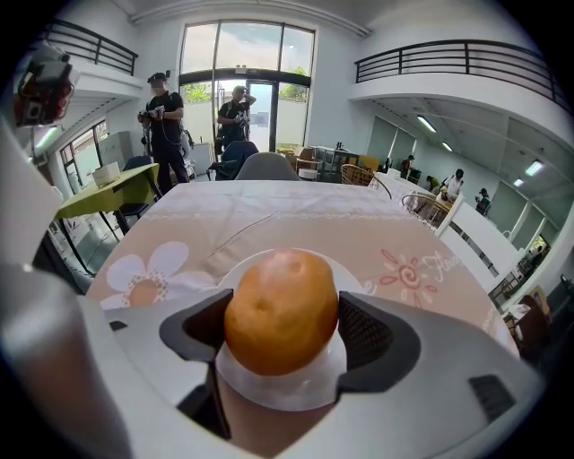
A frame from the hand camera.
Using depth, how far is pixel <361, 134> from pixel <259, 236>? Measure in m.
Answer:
around 5.15 m
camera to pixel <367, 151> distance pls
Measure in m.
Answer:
around 3.96 m
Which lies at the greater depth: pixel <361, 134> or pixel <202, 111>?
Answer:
pixel <361, 134>
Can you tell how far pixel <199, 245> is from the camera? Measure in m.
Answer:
around 0.17 m
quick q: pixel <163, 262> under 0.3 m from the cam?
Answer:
yes
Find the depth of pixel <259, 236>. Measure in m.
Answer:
around 0.20 m
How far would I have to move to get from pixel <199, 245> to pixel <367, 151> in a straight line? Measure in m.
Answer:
around 5.46 m
